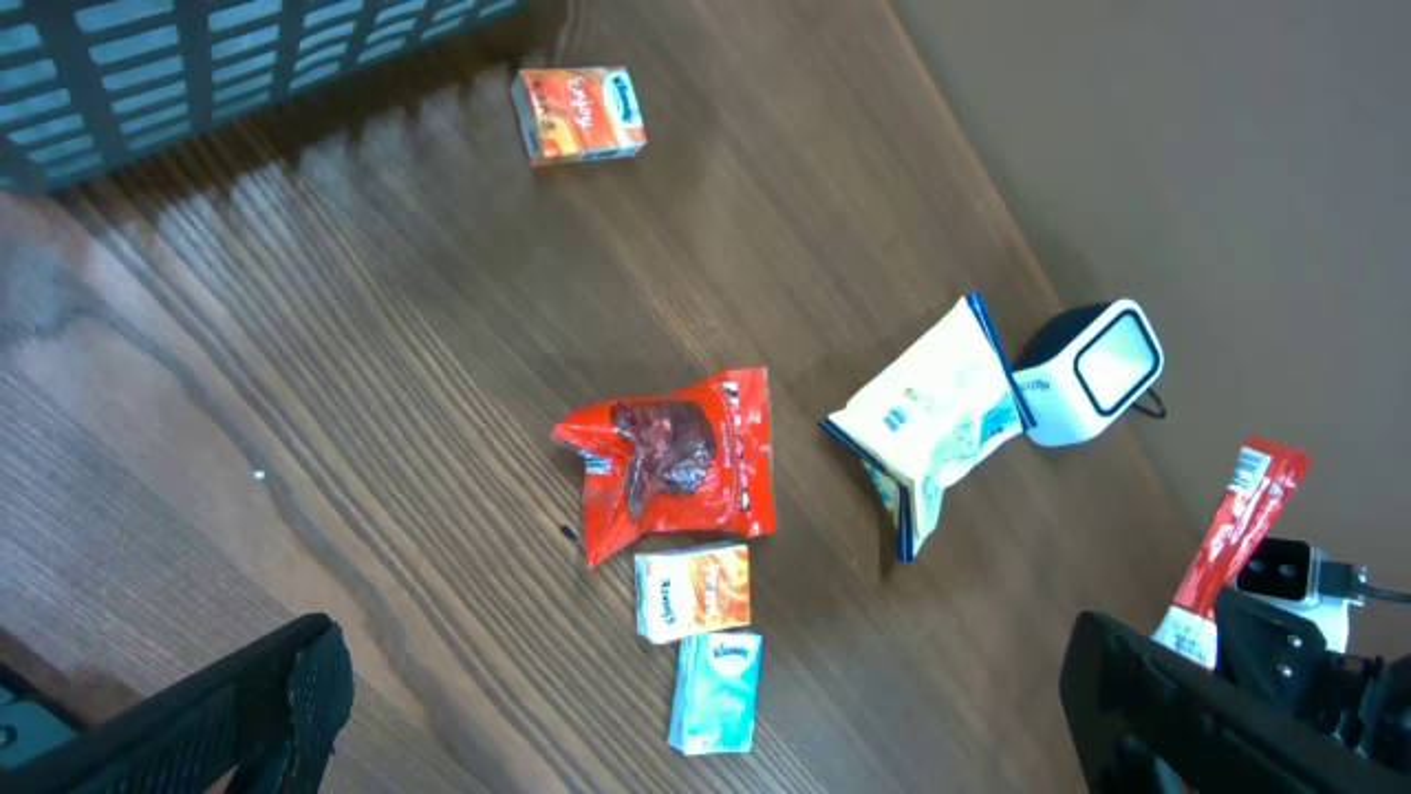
<question>If an object sitting exactly at the photo's centre swapped places with the barcode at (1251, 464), which way would the barcode move, left or right?</question>
<answer>left</answer>
<question>If you stood beside the camera facing the same way as the lens, which side is the barcode on, right or left?</question>
<answer>right</answer>
